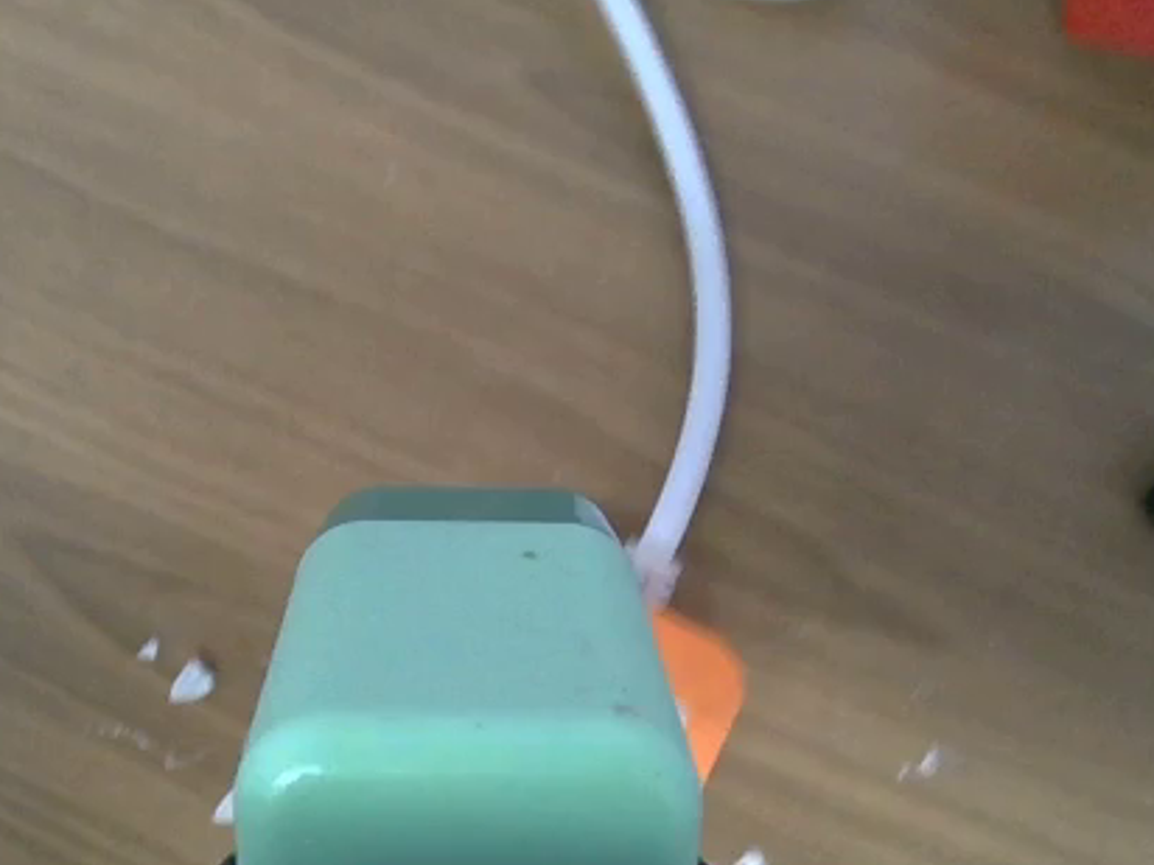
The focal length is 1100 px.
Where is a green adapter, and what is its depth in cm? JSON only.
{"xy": [466, 793], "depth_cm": 5.9}
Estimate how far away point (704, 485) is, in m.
0.23
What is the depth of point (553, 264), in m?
0.24
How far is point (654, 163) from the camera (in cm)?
24.4
